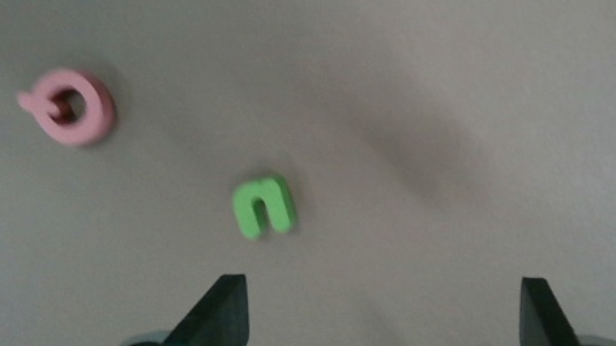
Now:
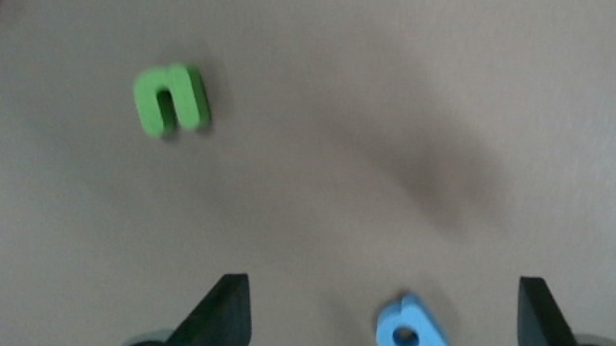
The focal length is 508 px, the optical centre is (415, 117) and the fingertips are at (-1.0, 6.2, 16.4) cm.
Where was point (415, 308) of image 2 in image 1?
out of view
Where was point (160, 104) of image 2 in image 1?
[256, 211]
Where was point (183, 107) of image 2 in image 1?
[275, 214]
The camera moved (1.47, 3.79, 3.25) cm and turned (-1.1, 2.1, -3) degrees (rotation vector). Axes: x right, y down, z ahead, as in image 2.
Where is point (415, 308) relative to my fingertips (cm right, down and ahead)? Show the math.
In image 1: out of view, so can't triangulate
Estimated depth ≈ 19.4 cm
Right of the camera = (x - centre x) · depth / focal length = (415 - 415) · 19.4 / 508 = 0.0 cm
Down from the camera = (y - centre y) · depth / focal length = (308 - 117) · 19.4 / 508 = 7.3 cm
From the fingertips = (right, down, depth) - fingertips = (0.0, 7.3, 19.4) - (-1.0, 6.2, 16.4) = (1.0, 1.1, 3.0) cm
Between the fingers? no
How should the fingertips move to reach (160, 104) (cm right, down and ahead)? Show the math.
In image 1: (256, 211)
Lens distortion: small
Corrected for the turn = (256, 211) rotated by (1.1, -2.1, 3) degrees = (231, 193)
Shift in y = 193 - 104 = 89 px
Pixels from centre = 193 - 117 = 76 px
Depth = (focal length · move down - pixels from centre · move ahead) / shift = (508 · 3.79 - 76 · 3.25) / 89 = (1925.32 - 247) / 89 = 1678.32 / 89 = 18.9 cm
Right of the camera = (x - centre x) · depth / focal length = (160 - 415) · 18.9 / 508 = -9.5 cm
Down from the camera = (y - centre y) · depth / focal length = (104 - 117) · 18.9 / 508 = -0.5 cm
From the fingertips = (right, down, depth) - fingertips = (-9.5, -0.5, 18.9) - (-1.0, 6.2, 16.4) = (-8.5, -6.7, 2.5) cm
Between the fingers? no
